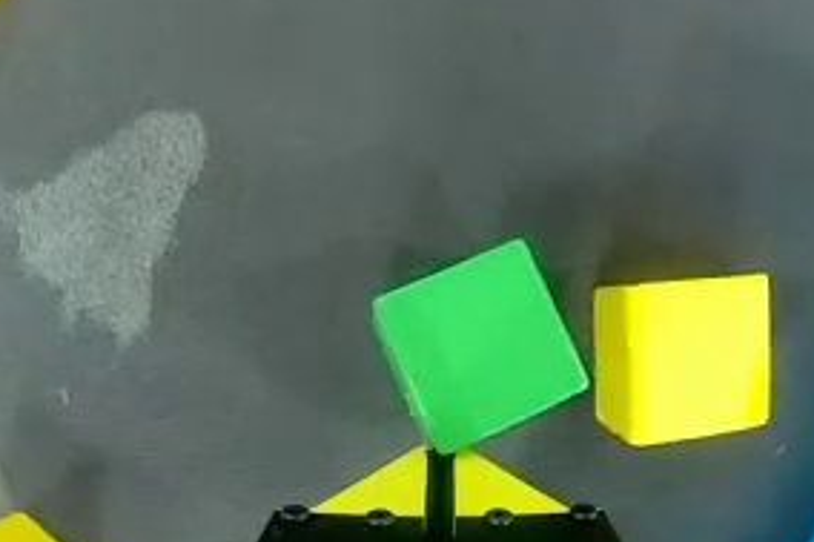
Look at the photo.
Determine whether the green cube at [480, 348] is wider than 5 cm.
No.

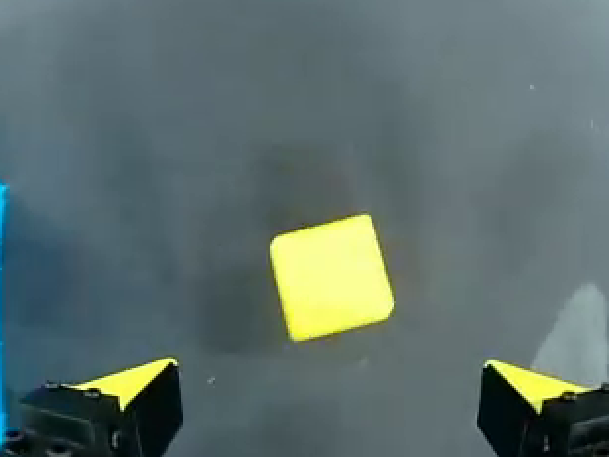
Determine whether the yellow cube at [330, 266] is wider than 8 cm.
No.

